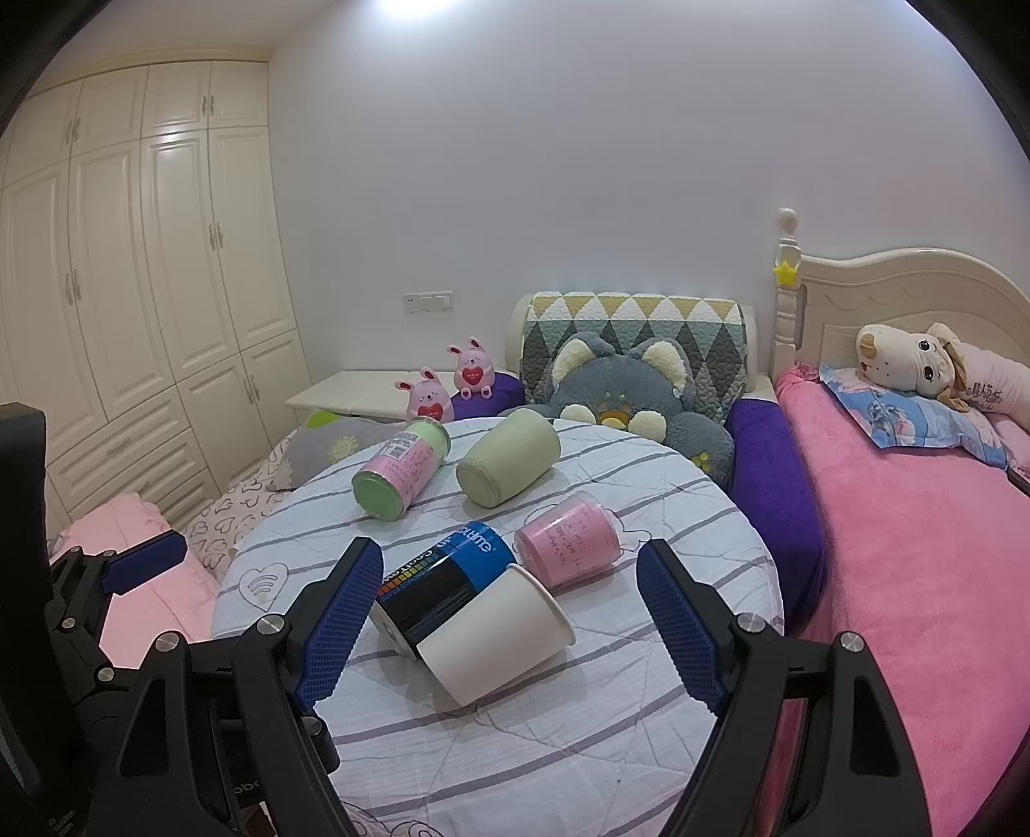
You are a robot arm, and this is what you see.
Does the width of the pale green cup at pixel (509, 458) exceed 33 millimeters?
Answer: Yes.
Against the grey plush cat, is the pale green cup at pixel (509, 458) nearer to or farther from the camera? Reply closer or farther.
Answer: closer
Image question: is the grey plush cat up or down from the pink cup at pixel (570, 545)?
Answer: up
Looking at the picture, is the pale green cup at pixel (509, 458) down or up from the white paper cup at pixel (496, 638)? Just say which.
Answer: up
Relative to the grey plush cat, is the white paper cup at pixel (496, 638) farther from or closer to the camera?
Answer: closer
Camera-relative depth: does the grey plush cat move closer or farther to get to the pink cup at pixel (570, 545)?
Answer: closer
